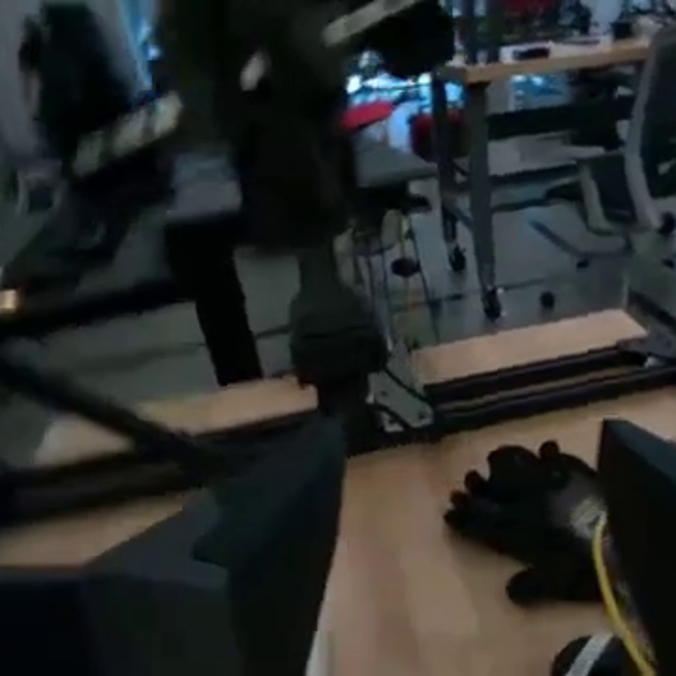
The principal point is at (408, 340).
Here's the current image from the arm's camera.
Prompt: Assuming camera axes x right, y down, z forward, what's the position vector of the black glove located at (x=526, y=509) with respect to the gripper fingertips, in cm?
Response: 8.3, 12.1, 39.3

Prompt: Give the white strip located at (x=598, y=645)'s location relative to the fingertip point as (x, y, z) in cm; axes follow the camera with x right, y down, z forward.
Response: 10.6, 17.3, 27.2

